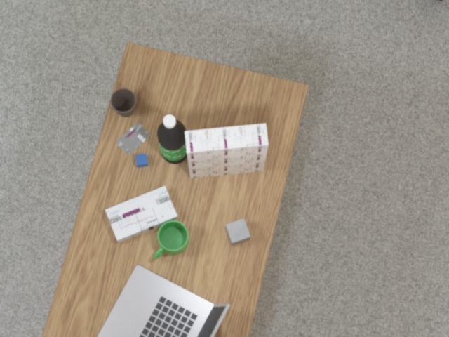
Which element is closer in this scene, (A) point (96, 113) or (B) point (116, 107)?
(B) point (116, 107)

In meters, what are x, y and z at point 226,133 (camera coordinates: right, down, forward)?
(0.004, -0.088, 2.398)

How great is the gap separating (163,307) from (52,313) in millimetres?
299

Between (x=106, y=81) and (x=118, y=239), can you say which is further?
(x=106, y=81)

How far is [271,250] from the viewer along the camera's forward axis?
10.959 ft

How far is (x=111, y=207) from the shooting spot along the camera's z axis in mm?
2605

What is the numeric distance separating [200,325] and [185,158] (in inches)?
18.11

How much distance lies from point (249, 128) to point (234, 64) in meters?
1.130

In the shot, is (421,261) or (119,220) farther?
(421,261)

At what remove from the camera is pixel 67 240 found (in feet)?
10.978

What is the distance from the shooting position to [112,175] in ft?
8.750

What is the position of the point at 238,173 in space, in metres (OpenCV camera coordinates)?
(0.040, 0.013, 2.662)

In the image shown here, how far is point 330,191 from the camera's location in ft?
11.123

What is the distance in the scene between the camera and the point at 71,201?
11.082 ft

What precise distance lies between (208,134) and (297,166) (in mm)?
1060

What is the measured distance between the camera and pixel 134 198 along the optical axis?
8.567 feet

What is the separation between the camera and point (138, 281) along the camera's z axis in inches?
101.87
